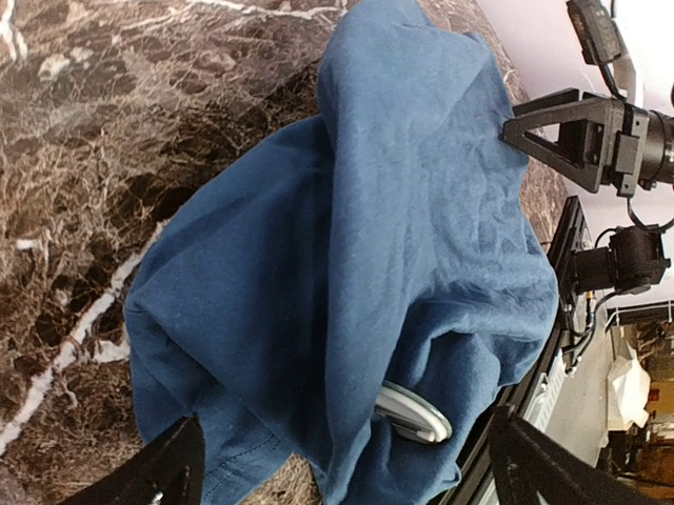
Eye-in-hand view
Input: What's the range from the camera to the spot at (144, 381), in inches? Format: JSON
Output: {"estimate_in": 4.7}
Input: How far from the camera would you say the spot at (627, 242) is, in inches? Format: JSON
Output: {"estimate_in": 14.6}
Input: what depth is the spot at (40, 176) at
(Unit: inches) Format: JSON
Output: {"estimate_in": 4.4}
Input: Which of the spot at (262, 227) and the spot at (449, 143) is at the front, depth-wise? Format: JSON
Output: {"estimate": "spot at (262, 227)"}
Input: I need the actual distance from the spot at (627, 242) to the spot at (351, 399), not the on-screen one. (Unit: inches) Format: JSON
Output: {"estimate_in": 18.6}
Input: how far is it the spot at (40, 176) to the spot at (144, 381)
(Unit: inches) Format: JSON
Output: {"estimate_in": 3.7}
